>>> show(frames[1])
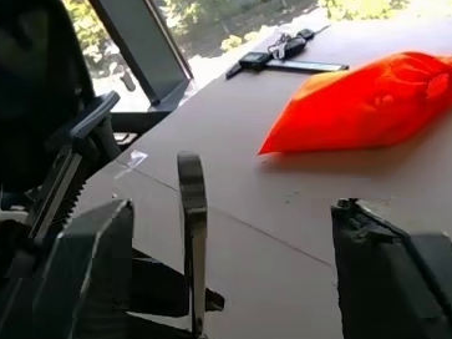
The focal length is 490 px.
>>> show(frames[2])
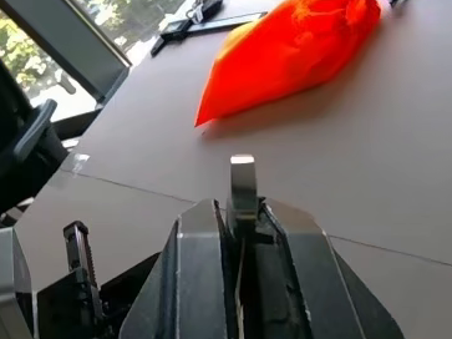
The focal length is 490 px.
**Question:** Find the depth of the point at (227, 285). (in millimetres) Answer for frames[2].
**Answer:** 67 mm.

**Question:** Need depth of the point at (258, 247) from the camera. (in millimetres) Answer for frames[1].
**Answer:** 461 mm.

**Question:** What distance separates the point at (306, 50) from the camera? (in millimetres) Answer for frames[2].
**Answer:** 433 mm.

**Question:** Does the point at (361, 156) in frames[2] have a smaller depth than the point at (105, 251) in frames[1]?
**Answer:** Nope.

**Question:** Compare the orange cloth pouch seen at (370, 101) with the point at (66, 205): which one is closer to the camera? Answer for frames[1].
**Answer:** The point at (66, 205).

